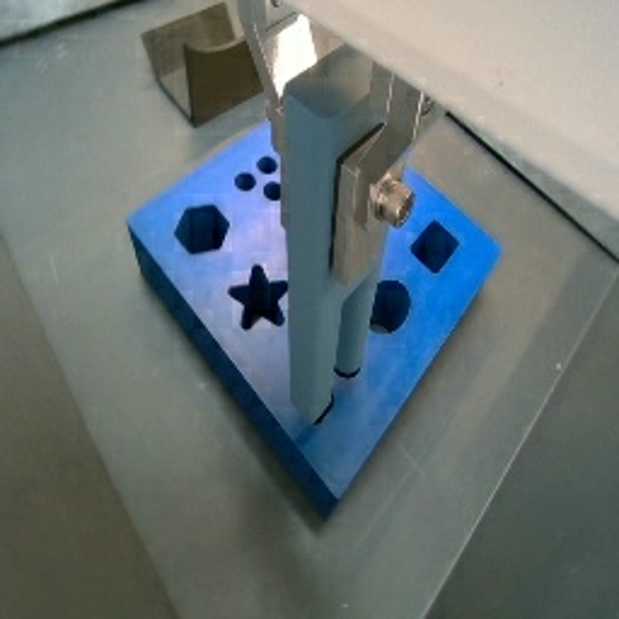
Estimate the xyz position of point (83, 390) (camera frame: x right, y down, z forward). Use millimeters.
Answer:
(-170, 46, 291)

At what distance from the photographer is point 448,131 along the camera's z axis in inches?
19.24

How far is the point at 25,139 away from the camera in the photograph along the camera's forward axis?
1.315ft

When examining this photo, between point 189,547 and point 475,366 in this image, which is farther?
point 475,366

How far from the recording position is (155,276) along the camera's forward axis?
310 mm

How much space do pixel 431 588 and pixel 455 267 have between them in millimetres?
186

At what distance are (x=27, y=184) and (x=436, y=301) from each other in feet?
1.303

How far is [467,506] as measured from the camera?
28.4cm

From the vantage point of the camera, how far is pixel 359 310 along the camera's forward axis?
20.6 centimetres

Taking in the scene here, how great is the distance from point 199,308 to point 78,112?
291mm

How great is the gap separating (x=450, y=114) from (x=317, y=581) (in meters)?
0.453

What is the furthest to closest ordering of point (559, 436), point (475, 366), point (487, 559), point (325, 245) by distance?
point (475, 366) → point (559, 436) → point (487, 559) → point (325, 245)

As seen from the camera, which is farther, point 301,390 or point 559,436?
point 559,436

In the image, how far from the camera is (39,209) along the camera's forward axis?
14.26 inches

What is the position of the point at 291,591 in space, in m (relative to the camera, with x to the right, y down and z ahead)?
(-0.007, 0.138, 0.248)

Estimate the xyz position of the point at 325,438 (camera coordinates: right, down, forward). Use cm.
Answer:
(1.5, 6.1, 24.4)

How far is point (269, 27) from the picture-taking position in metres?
0.110

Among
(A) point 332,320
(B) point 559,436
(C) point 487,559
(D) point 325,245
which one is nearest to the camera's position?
(D) point 325,245

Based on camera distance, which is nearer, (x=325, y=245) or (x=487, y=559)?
(x=325, y=245)

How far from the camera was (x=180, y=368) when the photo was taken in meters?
0.307

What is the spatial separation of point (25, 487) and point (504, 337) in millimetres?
382

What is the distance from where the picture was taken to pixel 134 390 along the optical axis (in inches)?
11.64

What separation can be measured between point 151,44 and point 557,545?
52.9cm
